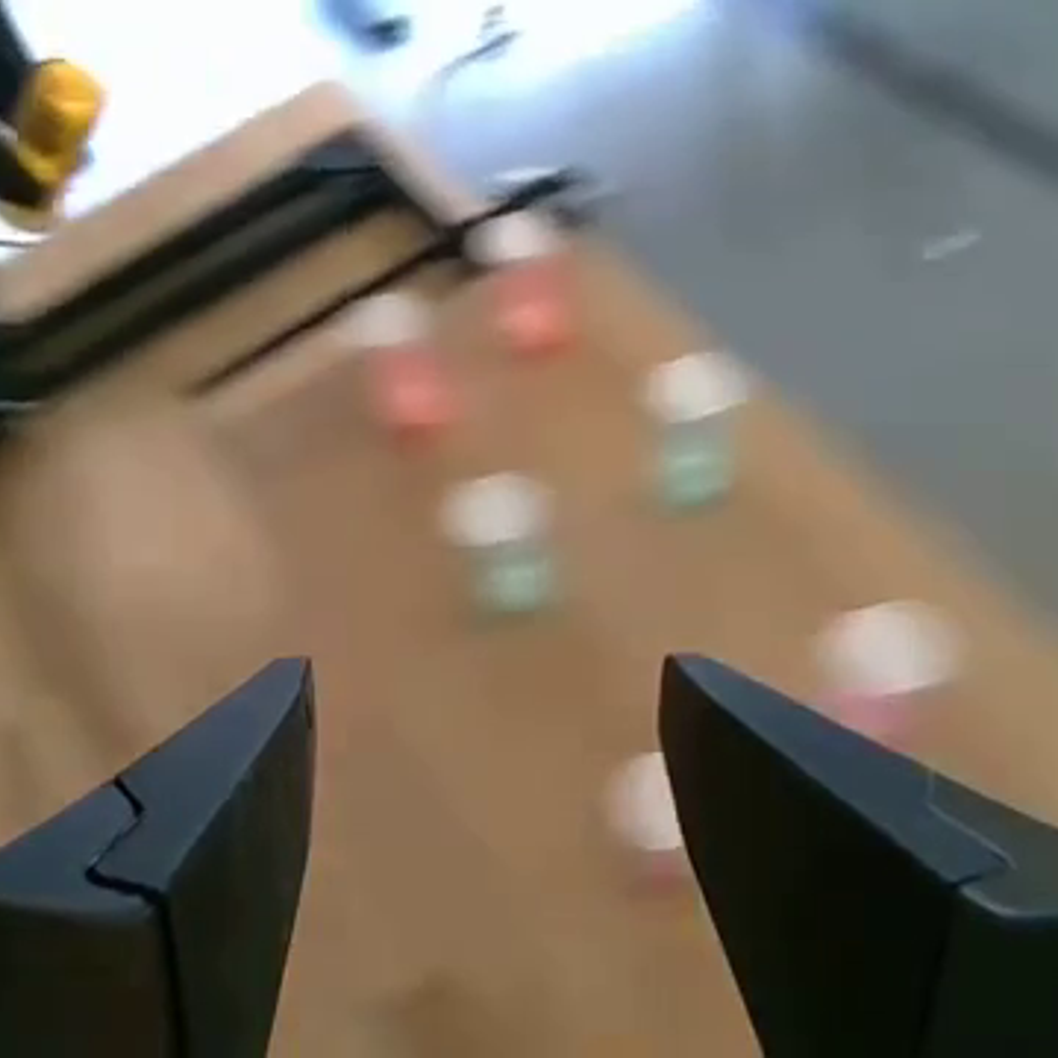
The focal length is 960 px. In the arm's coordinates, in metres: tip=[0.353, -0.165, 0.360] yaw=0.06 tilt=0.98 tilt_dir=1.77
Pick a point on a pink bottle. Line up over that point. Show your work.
Pink bottle: at (515, 245)
Where the gripper would land: (597, 998)
Error right in the image ≈ -0.001 m
Error up in the image ≈ 0.259 m
Image right, in the arm's axes = (cos(yaw), sin(yaw)) = (cos(0.06), sin(0.06)) = (0.998, 0.060)
Image up, in the arm's axes = (-sin(yaw), cos(yaw)) = (-0.060, 0.998)
Move = error right * image right + error up * image up = -0.001 * (0.998, 0.060) + 0.259 * (-0.060, 0.998) = (-0.017, 0.258) m
New position = tip + move = (0.353, -0.165) + (-0.017, 0.258) = (0.336, 0.093) m
Length of the move = sqrt((-0.017)^2 + 0.258^2) = 0.259 m
Lined up to begin with (within 0.02 m)? 0.259 >= 0.02, so no
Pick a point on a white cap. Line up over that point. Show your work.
White cap: at (697, 383)
Where the gripper would land: (597, 998)
Error right in the image ≈ 0.055 m
Error up in the image ≈ 0.175 m
Image right, in the arm's axes = (cos(yaw), sin(yaw)) = (cos(0.06), sin(0.06)) = (0.998, 0.060)
Image up, in the arm's axes = (-sin(yaw), cos(yaw)) = (-0.060, 0.998)
Move = error right * image right + error up * image up = 0.055 * (0.998, 0.060) + 0.175 * (-0.060, 0.998) = (0.044, 0.178) m
New position = tip + move = (0.353, -0.165) + (0.044, 0.178) = (0.397, 0.013) m
Length of the move = sqrt(0.044^2 + 0.178^2) = 0.183 m
Lined up to begin with (within 0.02 m)? 0.183 >= 0.02, so no
